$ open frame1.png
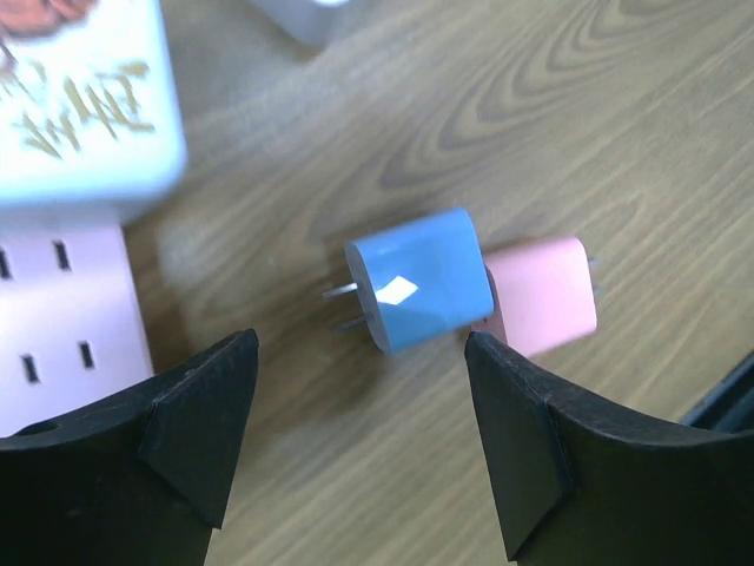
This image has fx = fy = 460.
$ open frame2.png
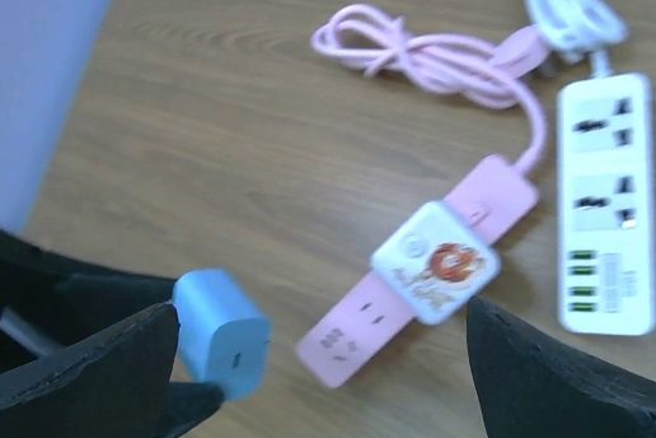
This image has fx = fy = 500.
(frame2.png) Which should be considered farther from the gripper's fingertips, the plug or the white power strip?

the white power strip

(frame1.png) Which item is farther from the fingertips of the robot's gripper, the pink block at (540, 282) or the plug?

the pink block

